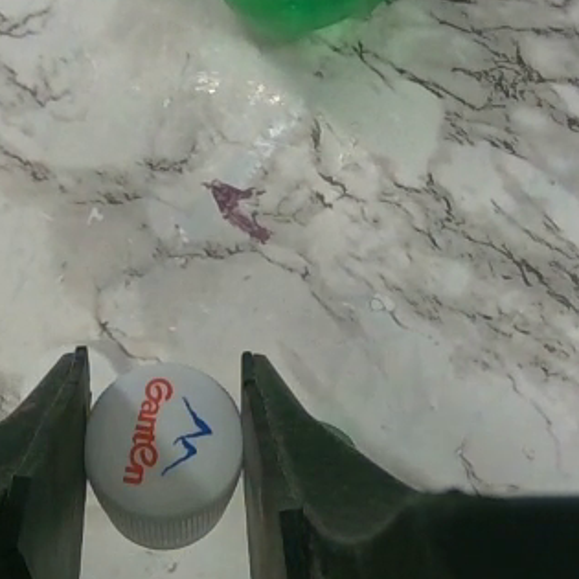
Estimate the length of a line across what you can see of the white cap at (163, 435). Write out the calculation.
Real size ≈ 3.3 cm
Edges: (163, 364), (163, 548)
Apparent size = 548 - 364 = 184 px
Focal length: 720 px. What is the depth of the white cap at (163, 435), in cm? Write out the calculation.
Distance from the camera = focal length × real size / apparent size = 720 × 3.3 / 184 = 12.9 cm
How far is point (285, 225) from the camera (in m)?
0.23
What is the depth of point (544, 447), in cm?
21.1
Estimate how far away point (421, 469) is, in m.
0.22
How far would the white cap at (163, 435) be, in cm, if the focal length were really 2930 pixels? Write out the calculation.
Distance from the camera = focal length × real size / apparent size = 2930 × 3.3 / 184 = 52.5 cm
